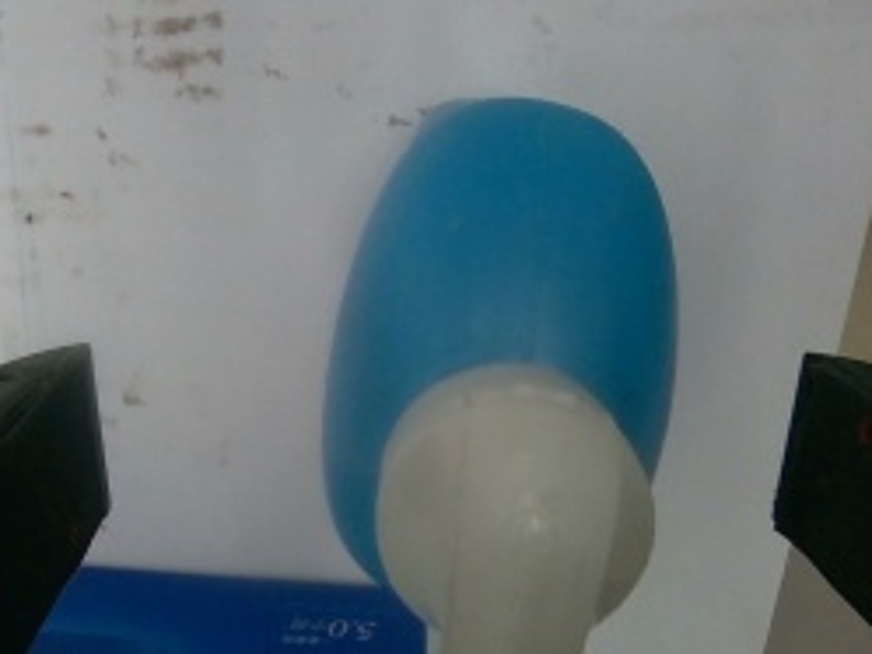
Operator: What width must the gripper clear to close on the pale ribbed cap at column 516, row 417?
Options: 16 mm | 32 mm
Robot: 32 mm
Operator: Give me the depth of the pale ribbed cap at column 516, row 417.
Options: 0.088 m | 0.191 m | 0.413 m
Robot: 0.088 m
